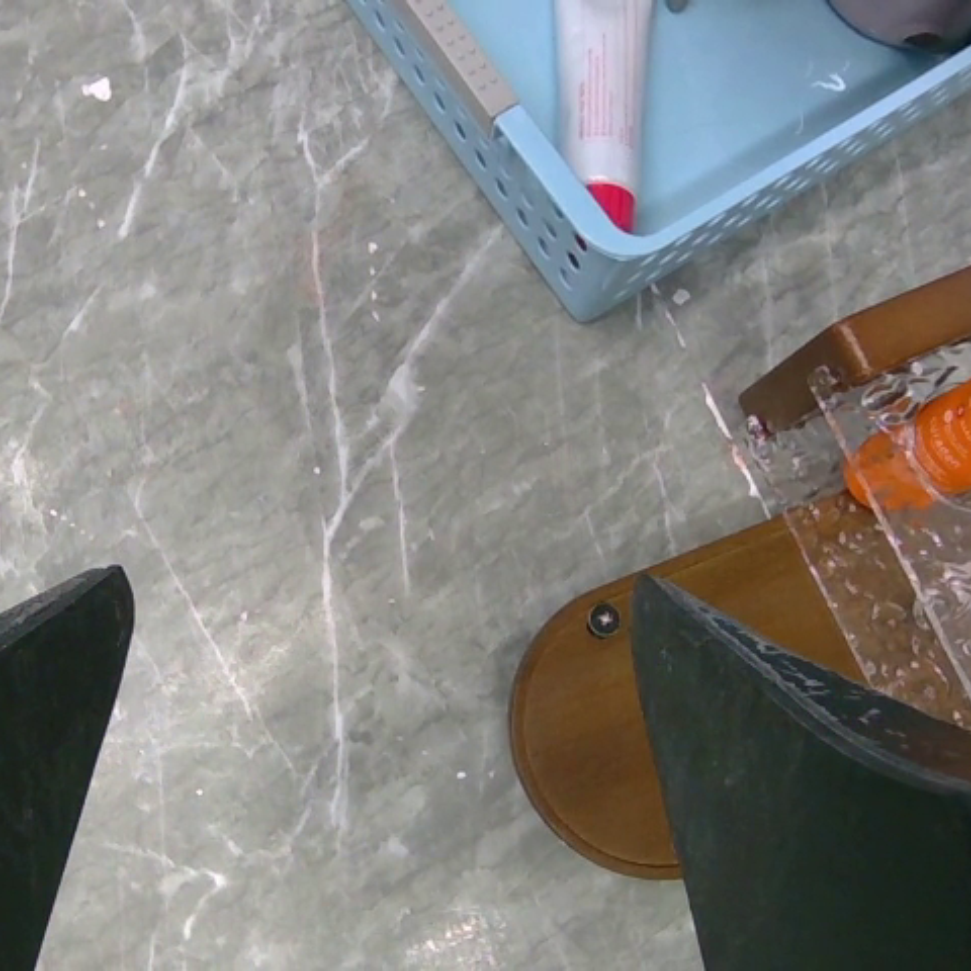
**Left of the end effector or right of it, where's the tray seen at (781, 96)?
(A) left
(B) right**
(B)

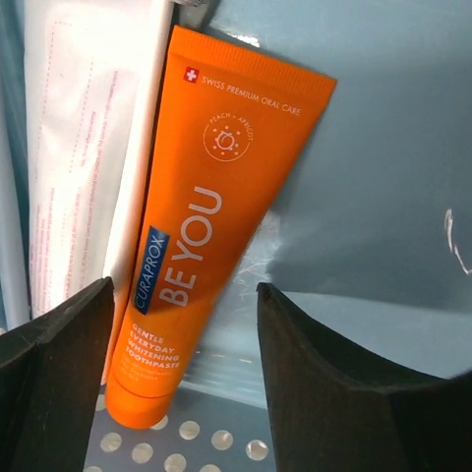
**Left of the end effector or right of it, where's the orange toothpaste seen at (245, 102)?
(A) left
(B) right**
(B)

